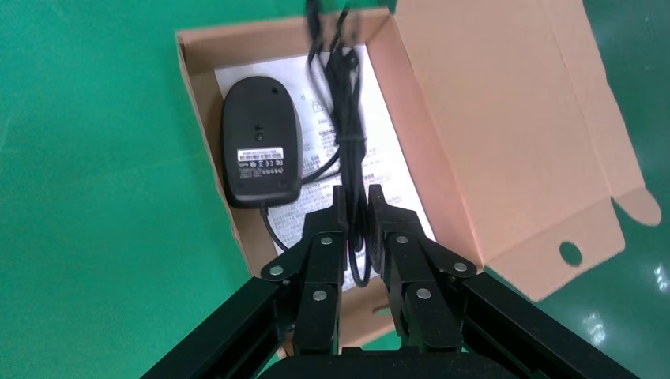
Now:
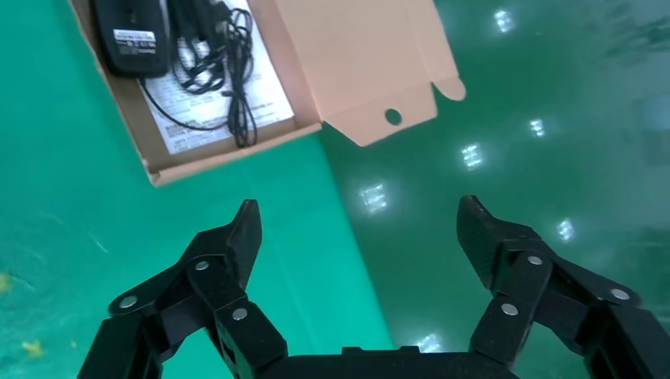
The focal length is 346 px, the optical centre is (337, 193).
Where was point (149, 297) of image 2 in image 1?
on the gripper
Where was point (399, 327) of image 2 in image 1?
out of view
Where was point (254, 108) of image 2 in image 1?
hidden
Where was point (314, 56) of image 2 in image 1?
[477, 177]
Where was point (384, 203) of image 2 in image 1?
hidden
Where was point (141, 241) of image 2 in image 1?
out of view
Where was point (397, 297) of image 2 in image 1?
out of view
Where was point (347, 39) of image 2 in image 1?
[515, 150]
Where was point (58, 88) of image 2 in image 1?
[169, 225]
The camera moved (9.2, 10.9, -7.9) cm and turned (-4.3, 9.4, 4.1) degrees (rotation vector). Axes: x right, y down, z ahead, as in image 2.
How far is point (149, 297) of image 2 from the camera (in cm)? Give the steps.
Match in image 1: it moves with the camera, so can't triangulate
Depth by eye: about 9.4 cm
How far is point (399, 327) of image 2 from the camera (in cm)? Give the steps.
Match in image 1: out of view, so can't triangulate
Depth by eye: about 48.2 cm
